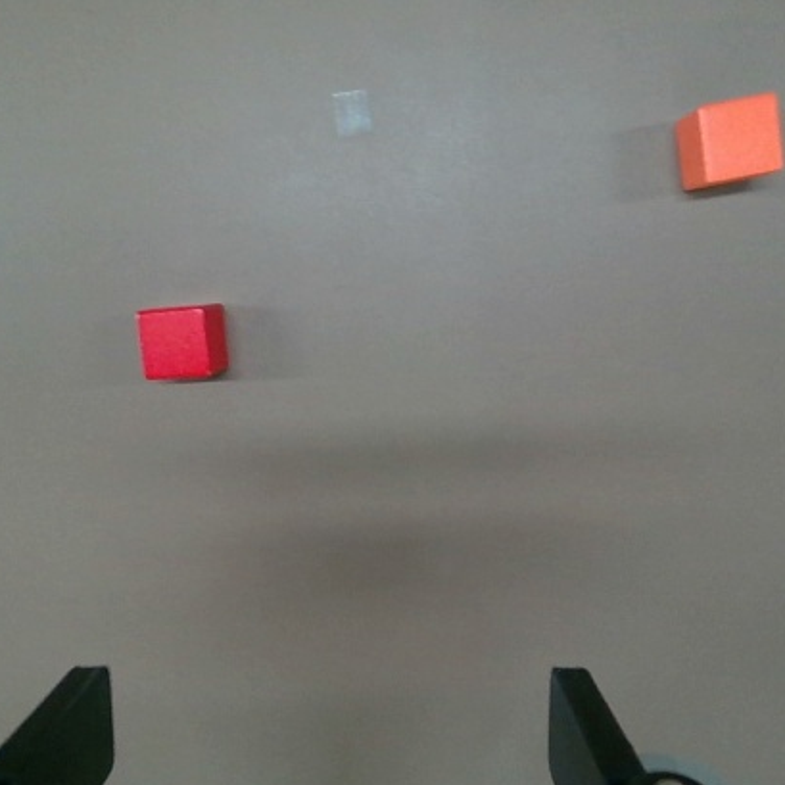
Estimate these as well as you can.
Q: what's the side-to-side gap from the fingers to the small bright red cube seen at (179, 342)
Report lengths in centimeters.
A: left by 13.2
Q: Determine the axial distance between the fingertips and the small bright red cube seen at (179, 342). Report lengths in centimeters. Just the number.
A: 36.7
Q: vertical gripper-frame offset to the small bright red cube seen at (179, 342) in centimeters?
A: up by 7.4
